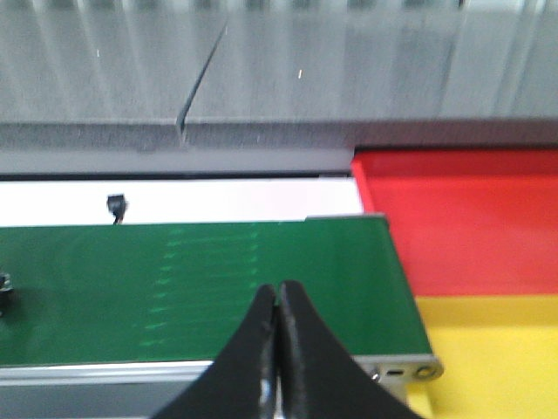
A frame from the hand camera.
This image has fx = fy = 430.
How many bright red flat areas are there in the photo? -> One
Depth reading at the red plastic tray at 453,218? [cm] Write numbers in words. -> Fifty-one centimetres.
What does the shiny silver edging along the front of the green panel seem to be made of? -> Metal
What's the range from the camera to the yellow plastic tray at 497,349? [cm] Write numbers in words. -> Thirty-seven centimetres.
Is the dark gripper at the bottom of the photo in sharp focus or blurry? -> Blurry
